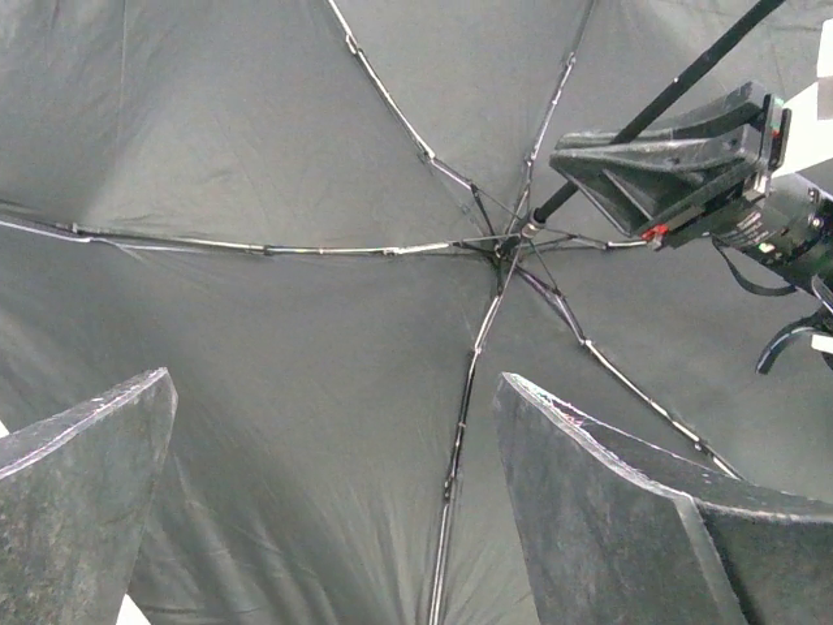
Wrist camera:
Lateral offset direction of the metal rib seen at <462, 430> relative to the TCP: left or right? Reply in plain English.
To bring the tool in line with the metal rib seen at <462, 430>, nudge it right.
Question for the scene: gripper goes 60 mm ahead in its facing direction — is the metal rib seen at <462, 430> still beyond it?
yes
